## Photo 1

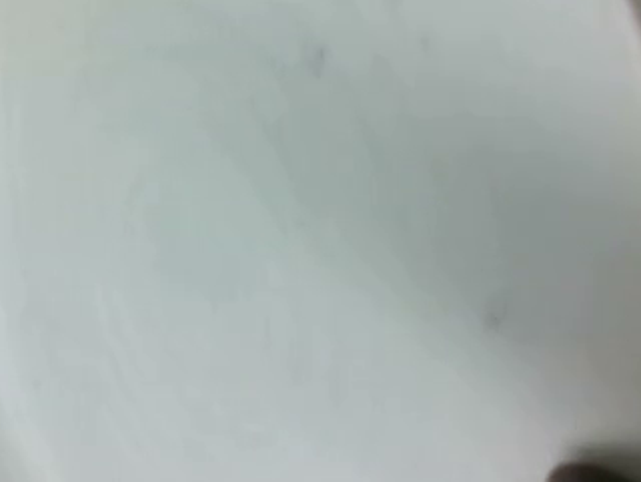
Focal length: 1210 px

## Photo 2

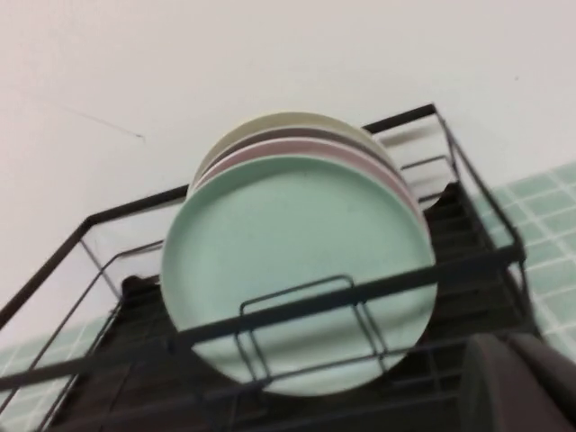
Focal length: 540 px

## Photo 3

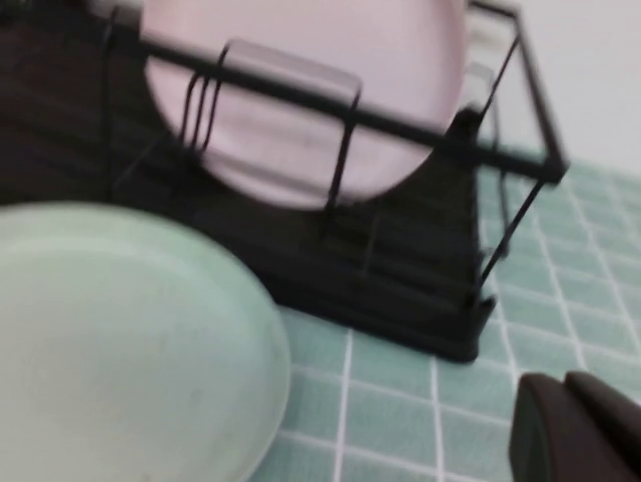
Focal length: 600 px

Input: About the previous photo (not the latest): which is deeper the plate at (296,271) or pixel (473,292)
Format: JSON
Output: {"result": "pixel (473,292)"}
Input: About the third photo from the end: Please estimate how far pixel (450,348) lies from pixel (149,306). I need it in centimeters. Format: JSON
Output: {"result_cm": 6.5}
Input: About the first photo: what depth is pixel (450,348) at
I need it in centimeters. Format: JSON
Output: {"result_cm": 15.0}
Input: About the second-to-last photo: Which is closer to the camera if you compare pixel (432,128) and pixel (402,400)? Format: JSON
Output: {"result": "pixel (402,400)"}
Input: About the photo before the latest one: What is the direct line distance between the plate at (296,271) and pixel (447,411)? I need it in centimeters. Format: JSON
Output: {"result_cm": 13.0}
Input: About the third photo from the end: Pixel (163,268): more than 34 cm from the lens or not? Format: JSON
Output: {"result": false}
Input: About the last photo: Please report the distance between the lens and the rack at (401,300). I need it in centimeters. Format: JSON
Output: {"result_cm": 35.0}
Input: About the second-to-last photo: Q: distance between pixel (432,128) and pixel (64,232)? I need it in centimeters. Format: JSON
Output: {"result_cm": 38.6}
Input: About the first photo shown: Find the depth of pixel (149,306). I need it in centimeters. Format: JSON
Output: {"result_cm": 19.8}
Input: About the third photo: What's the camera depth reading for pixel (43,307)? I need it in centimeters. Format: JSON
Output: {"result_cm": 29.8}
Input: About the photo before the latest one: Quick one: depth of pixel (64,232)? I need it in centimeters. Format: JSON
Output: {"result_cm": 56.9}
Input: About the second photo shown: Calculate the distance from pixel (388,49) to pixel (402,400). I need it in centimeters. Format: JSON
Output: {"result_cm": 29.9}
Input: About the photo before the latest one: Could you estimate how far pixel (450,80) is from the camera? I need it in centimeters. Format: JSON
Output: {"result_cm": 49.7}
